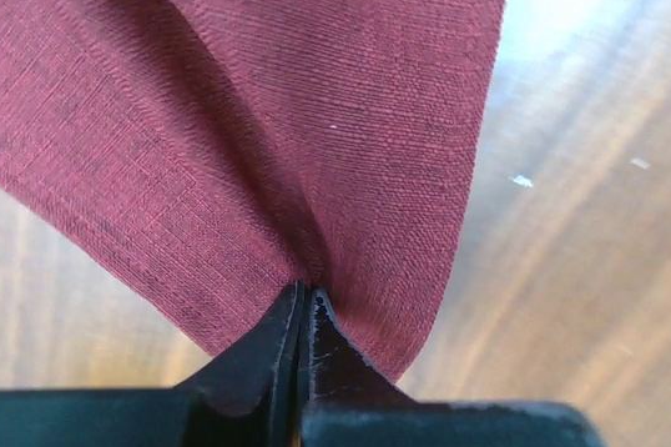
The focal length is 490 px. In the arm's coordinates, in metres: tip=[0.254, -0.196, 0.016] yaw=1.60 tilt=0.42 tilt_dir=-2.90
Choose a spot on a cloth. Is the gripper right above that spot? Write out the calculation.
Cloth: at (233, 100)
Where the gripper would land: (307, 289)
Gap right in the picture ≈ -0.019 m
Gap up in the picture ≈ 0.058 m
Picture right, in the arm's axes = (cos(yaw), sin(yaw)) = (cos(1.60), sin(1.60)) = (-0.029, 1.000)
Picture up, in the arm's axes = (-sin(yaw), cos(yaw)) = (-1.000, -0.029)
Move = gap right × picture right + gap up × picture up = -0.019 × (-0.029, 1.000) + 0.058 × (-1.000, -0.029) = (-0.057, -0.021) m
Goal = tip + move = (0.254, -0.196) + (-0.057, -0.021) = (0.197, -0.217) m
Length of the move = √((-0.057)² + (-0.021)²) = 0.061 m
Lined up (within 0.02 m)? 0.061 ≥ 0.02, so no
